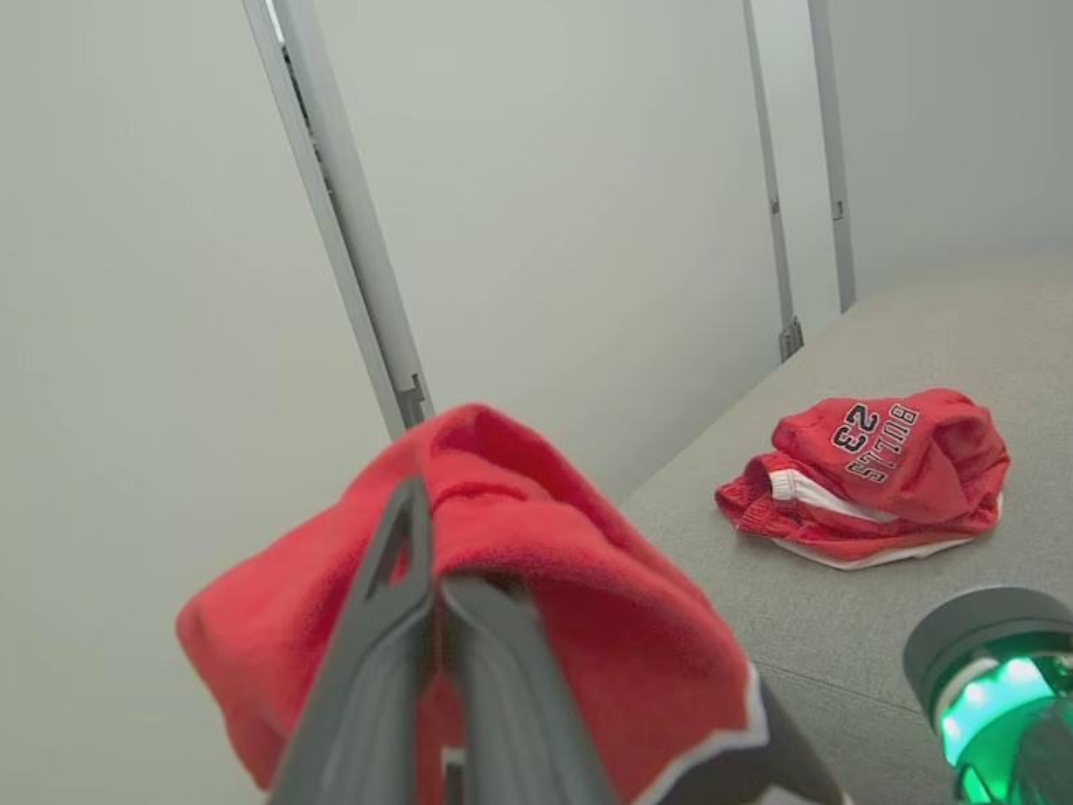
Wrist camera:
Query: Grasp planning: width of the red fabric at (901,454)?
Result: around 11.6 cm
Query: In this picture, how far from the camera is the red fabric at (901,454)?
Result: around 44.0 cm
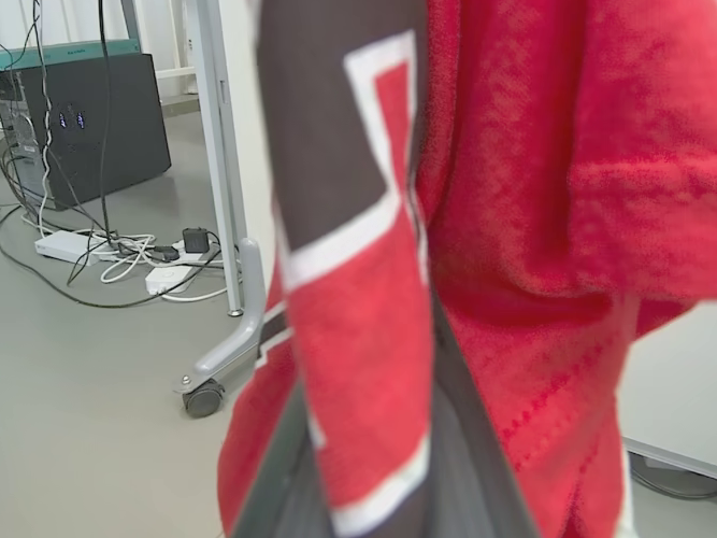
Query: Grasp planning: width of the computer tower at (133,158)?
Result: around 56.1 cm
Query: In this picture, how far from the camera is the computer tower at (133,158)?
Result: around 201.9 cm
